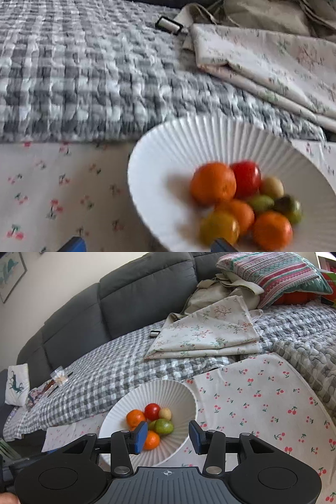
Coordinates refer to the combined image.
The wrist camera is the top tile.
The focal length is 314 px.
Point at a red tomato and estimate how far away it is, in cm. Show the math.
Pixel: (246, 177)
Endpoints: (244, 160), (249, 195)
Size in the image = sqrt((249 - 244)^2 + (195 - 160)^2) = 35 px
Physical size: about 3.5 cm
Depth = focal length * physical size / size in the image = 314 * 3.5 / 35 = 31.4 cm
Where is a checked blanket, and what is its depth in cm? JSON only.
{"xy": [5, 77], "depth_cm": 31.1}
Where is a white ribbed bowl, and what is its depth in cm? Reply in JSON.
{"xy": [312, 244], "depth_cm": 25.0}
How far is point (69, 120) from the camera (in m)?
0.321
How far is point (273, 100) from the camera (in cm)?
40.4
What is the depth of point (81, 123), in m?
0.324
